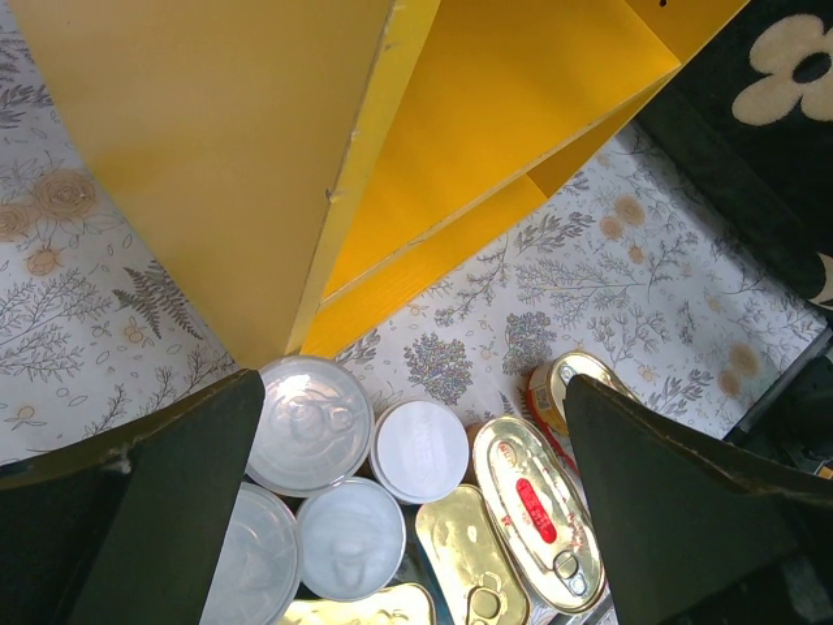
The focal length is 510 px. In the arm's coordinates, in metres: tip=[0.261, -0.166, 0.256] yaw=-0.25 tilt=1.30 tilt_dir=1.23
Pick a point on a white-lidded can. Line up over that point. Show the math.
White-lidded can: pixel (314, 435)
Where the gripper would land: (339, 440)
Offset right in the picture ≈ -0.012 m
Offset up in the picture ≈ 0.002 m
Picture right, in the arm's axes = (cos(yaw), sin(yaw)) = (cos(-0.25), sin(-0.25)) = (0.969, -0.247)
Picture up, in the arm's axes = (-sin(yaw), cos(yaw)) = (0.247, 0.969)
Move = offset right * picture right + offset up * picture up = -0.012 * (0.969, -0.247) + 0.002 * (0.247, 0.969) = (-0.011, 0.005) m
New position = tip + move = (0.261, -0.166) + (-0.011, 0.005) = (0.250, -0.161) m
Length of the move = sqrt((-0.011)^2 + 0.005^2) = 0.012 m
Lined up already (within 0.02 m)? 0.012 < 0.02, so yes
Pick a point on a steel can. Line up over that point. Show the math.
Steel can: pixel (406, 602)
Where the gripper would land: (339, 440)
Offset right in the picture ≈ 0.065 m
Offset up in the picture ≈ -0.080 m
Picture right, in the arm's axes = (cos(yaw), sin(yaw)) = (cos(-0.25), sin(-0.25)) = (0.969, -0.247)
Picture up, in the arm's axes = (-sin(yaw), cos(yaw)) = (0.247, 0.969)
Move = offset right * picture right + offset up * picture up = 0.065 * (0.969, -0.247) + (-0.080) * (0.247, 0.969) = (0.043, -0.094) m
New position = tip + move = (0.261, -0.166) + (0.043, -0.094) = (0.304, -0.260) m
Length of the move = sqrt(0.043^2 + (-0.094)^2) = 0.103 m
Lined up already (within 0.02 m)? 0.103 >= 0.02, so no
